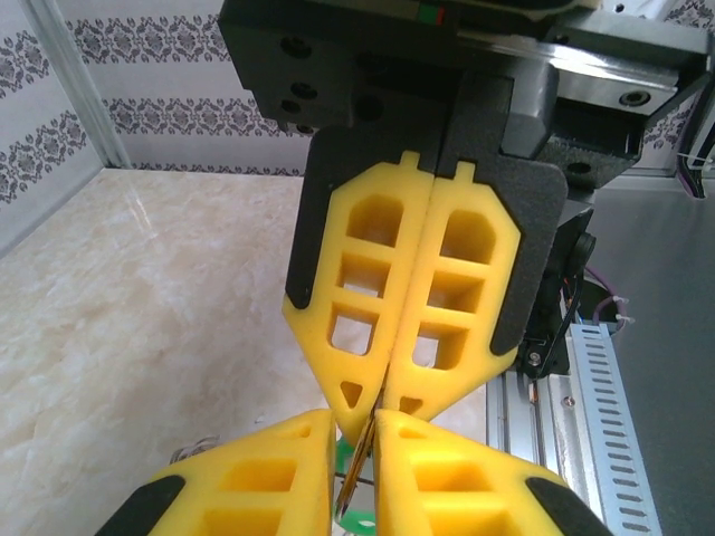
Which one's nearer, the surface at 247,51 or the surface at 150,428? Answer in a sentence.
The nearer to the camera, of the surface at 247,51 and the surface at 150,428, is the surface at 247,51.
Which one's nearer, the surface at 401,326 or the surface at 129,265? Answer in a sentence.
The nearer to the camera, of the surface at 401,326 and the surface at 129,265, is the surface at 401,326.
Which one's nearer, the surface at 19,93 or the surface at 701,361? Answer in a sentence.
The nearer to the camera, of the surface at 19,93 and the surface at 701,361, is the surface at 701,361.
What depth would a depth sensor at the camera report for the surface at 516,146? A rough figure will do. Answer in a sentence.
Relative to the camera, the surface at 516,146 sits at a depth of 4 inches.
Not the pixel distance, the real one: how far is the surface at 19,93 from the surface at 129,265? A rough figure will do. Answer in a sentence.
The distance separating the surface at 19,93 and the surface at 129,265 is roughly 15 inches.
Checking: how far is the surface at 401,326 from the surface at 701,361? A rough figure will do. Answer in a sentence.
The direct distance between the surface at 401,326 and the surface at 701,361 works out to 19 inches.
